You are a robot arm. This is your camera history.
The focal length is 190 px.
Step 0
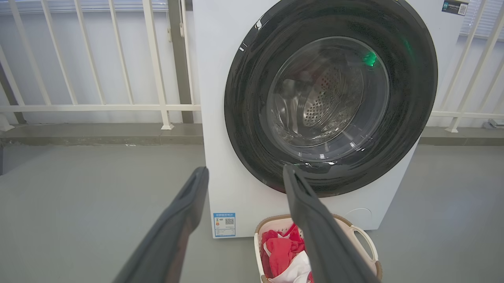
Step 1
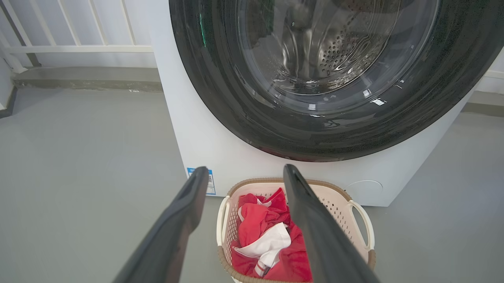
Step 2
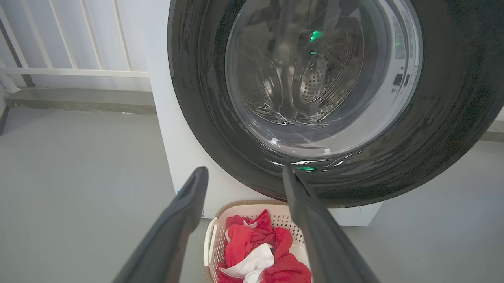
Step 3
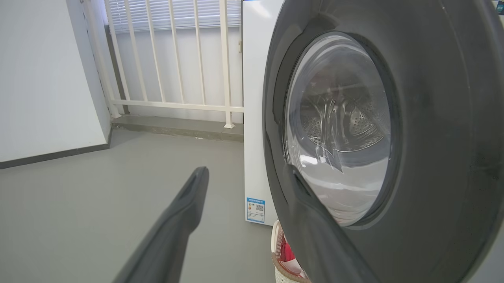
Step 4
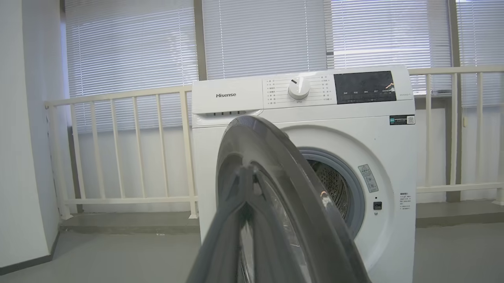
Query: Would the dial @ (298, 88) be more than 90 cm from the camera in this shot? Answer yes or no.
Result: No.
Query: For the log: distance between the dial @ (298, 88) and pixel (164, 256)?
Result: 111.5 cm.
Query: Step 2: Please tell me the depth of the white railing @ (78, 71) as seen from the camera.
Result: 110.1 cm.
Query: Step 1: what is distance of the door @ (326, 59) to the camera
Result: 35.1 cm.
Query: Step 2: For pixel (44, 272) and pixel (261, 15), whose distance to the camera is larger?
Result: Pixel (44, 272).
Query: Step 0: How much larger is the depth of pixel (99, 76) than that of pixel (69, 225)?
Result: 41.4 cm.
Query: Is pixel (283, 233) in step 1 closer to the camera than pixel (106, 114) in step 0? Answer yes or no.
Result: Yes.
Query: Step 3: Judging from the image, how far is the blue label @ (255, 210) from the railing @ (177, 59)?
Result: 109.8 cm.
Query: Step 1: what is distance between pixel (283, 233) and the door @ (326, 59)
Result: 34.8 cm.
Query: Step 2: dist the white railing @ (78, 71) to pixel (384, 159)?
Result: 150.8 cm.
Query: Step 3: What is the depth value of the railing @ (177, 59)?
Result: 128.9 cm.
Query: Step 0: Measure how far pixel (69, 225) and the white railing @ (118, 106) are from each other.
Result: 69.4 cm.
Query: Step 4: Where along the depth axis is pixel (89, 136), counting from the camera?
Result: 138.8 cm.
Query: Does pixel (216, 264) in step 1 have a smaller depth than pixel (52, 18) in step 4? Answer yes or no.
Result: Yes.
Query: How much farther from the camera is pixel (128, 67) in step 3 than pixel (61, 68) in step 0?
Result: 45.7 cm.
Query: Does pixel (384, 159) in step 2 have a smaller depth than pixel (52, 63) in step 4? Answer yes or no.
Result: Yes.
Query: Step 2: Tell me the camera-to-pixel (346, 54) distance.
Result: 35.8 cm.
